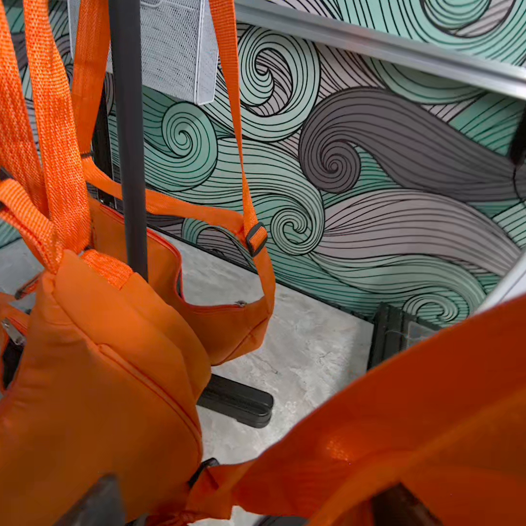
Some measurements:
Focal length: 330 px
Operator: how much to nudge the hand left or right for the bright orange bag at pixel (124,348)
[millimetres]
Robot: Roughly 75 mm left for the bright orange bag at pixel (124,348).
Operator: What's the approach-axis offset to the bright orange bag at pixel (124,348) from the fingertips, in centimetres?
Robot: Roughly 10.5 cm.
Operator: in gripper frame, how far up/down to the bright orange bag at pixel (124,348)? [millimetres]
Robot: For the arm to point straight at the bright orange bag at pixel (124,348), its up/down shift in the tool frame is 30 mm down.
